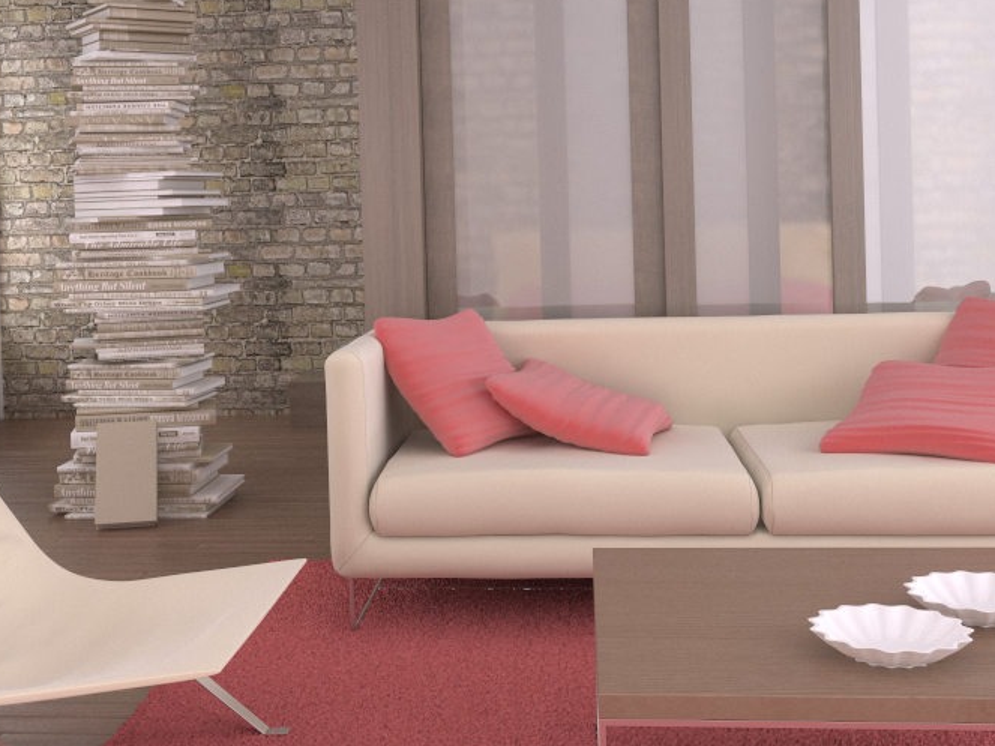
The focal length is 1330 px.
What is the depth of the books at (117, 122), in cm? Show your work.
Opposite edges: (65, 121), (182, 125)
Actual span ≈ 46.1 cm
Span in pixels = sqrt((182 - 65)^2 + (125 - 121)^2) = 117 px
Depth = focal length * actual span / span in pixels = 1330 * 46.1 / 117 = 524.0 cm
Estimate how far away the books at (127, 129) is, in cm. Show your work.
Opposite edges: (75, 128), (180, 128)
Actual span ≈ 41.4 cm
Span in pixels = 180 - 75 = 105 px
Depth = focal length * actual span / span in pixels = 1330 * 41.4 / 105 = 524.4 cm
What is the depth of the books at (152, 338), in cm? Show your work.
Opposite edges: (95, 339), (205, 339)
Actual span ≈ 43.2 cm
Span in pixels = 205 - 95 = 110 px
Depth = focal length * actual span / span in pixels = 1330 * 43.2 / 110 = 522.3 cm
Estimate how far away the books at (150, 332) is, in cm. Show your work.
Opposite edges: (96, 333), (205, 329)
Actual span ≈ 43.2 cm
Span in pixels = sqrt((205 - 96)^2 + (333 - 329)^2) = 109 px
Depth = focal length * actual span / span in pixels = 1330 * 43.2 / 109 = 527.1 cm
